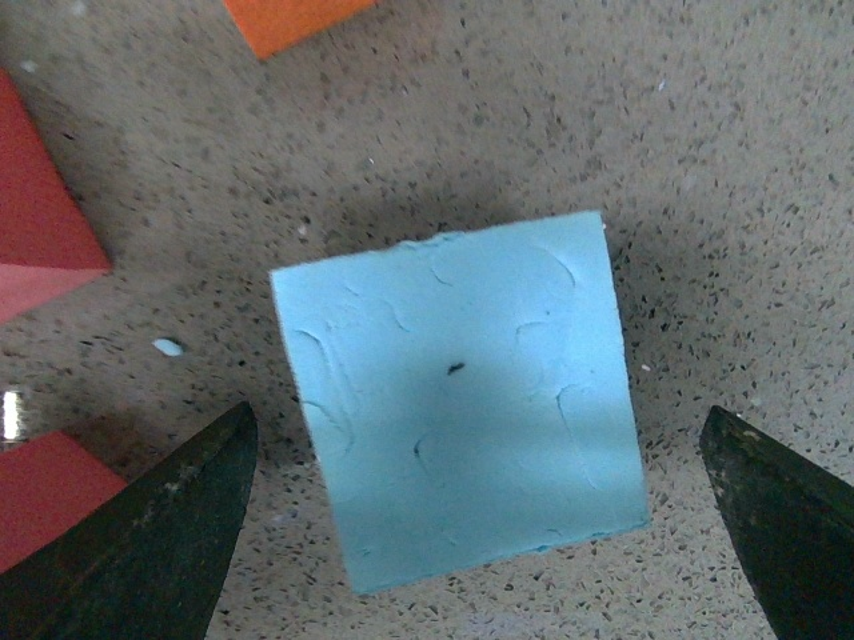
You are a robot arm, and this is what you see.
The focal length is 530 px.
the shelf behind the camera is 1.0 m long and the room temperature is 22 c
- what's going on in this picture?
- a light blue block sits on a speckled grey surface between two dark gripper fingers, with red and orange blocks at the edges.
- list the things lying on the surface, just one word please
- blocks
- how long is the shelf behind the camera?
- the shelf is 1.0 m long.
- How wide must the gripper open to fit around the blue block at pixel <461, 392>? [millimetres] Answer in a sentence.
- My estimate is 56 millimeters.
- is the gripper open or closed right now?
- it's open
